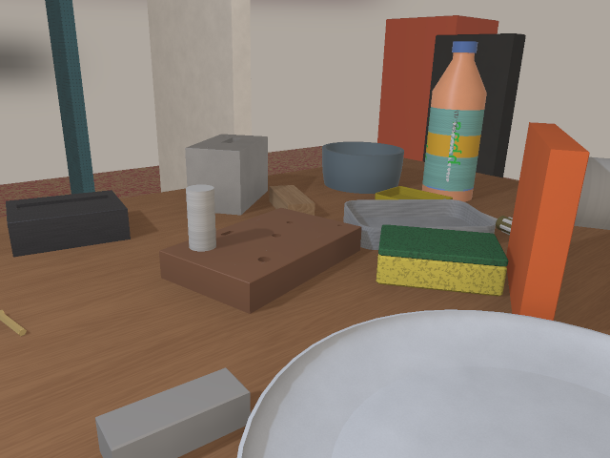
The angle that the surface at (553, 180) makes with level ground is 90°.
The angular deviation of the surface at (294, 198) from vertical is 90°.
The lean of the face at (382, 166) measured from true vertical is 2°.
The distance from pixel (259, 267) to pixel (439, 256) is 6 in.
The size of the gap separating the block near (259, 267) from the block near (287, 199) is 1 in.
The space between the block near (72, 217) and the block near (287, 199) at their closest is 7 in.
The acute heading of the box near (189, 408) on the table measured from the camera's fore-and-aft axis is 53°.
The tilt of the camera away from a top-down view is 71°.
